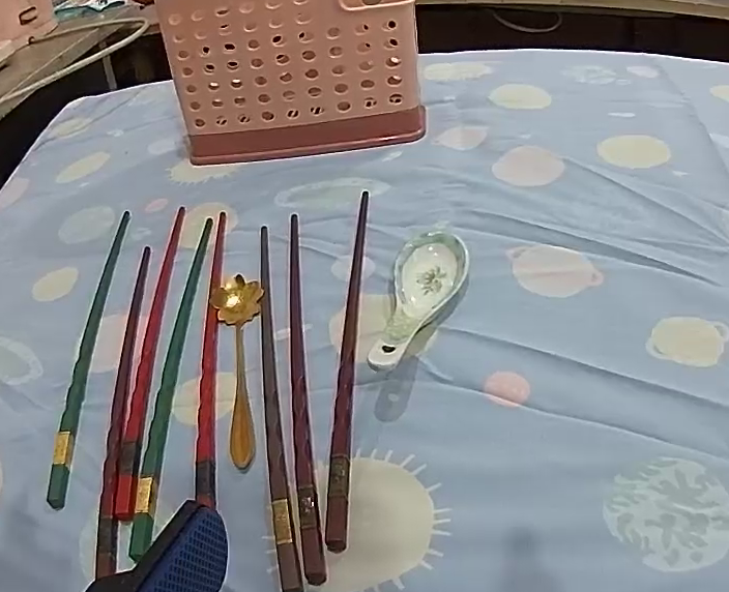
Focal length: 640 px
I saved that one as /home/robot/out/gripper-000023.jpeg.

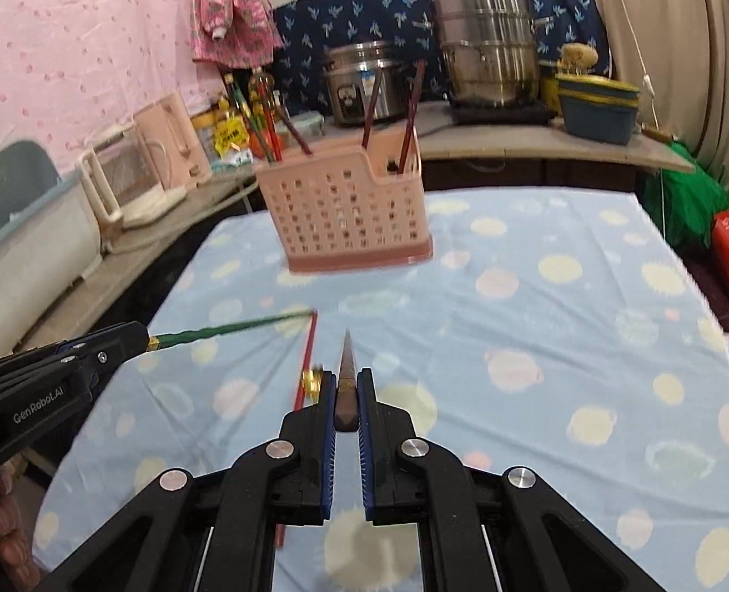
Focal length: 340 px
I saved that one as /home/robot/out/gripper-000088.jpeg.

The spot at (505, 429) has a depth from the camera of 22 cm.
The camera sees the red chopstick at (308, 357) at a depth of 32 cm.
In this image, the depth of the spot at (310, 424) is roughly 9 cm.
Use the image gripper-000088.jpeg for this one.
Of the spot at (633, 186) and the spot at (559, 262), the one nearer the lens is the spot at (559, 262).
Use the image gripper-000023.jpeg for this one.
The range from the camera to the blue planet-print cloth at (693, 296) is 30 cm.
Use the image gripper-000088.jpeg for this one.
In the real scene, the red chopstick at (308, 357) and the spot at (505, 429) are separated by 19 cm, point to point.
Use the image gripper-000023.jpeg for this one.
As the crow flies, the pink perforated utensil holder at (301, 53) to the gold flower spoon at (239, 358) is 23 cm.
